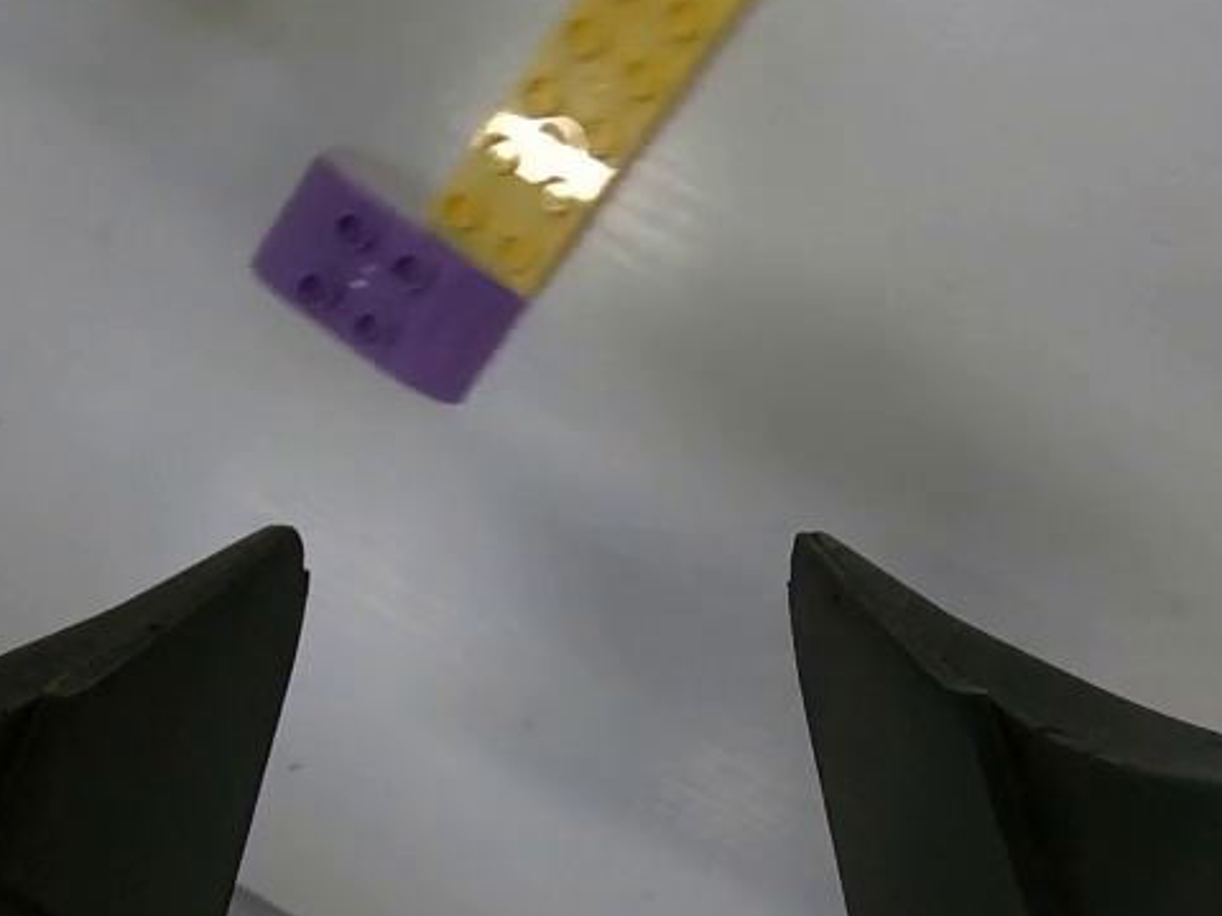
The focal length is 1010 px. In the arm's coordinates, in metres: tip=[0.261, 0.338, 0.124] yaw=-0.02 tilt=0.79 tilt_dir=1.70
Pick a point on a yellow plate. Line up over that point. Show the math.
Yellow plate: at (611, 88)
Where the gripper would land: (620, 463)
Gap right in the picture ≈ -0.001 m
Gap up in the picture ≈ 0.088 m
Picture right, in the arm's axes = (cos(yaw), sin(yaw)) = (cos(-0.02), sin(-0.02)) = (1.000, -0.020)
Picture up, in the arm's axes = (-sin(yaw), cos(yaw)) = (0.020, 1.000)
Move = gap right · picture right + gap up · picture up = -0.001 · (1.000, -0.020) + 0.088 · (0.020, 1.000) = (0.001, 0.088) m
Goal = tip + move = (0.261, 0.338) + (0.001, 0.088) = (0.262, 0.426) m
Length of the move = √(0.001² + 0.088²) = 0.088 m
Lined up before the move (within 0.02 m)? 0.088 ≥ 0.02, so no
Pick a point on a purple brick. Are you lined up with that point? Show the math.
Purple brick: at (386, 279)
Where the gripper would land: (620, 463)
Gap right in the picture ≈ -0.052 m
Gap up in the picture ≈ 0.044 m
Picture right, in the arm's axes = (cos(yaw), sin(yaw)) = (cos(-0.02), sin(-0.02)) = (1.000, -0.020)
Picture up, in the arm's axes = (-sin(yaw), cos(yaw)) = (0.020, 1.000)
Move = gap right · picture right + gap up · picture up = -0.052 · (1.000, -0.020) + 0.044 · (0.020, 1.000) = (-0.051, 0.045) m
Goal = tip + move = (0.261, 0.338) + (-0.051, 0.045) = (0.210, 0.383) m
Length of the move = √((-0.051)² + 0.045²) = 0.068 m
Lined up (within 0.02 m)? 0.068 ≥ 0.02, so no
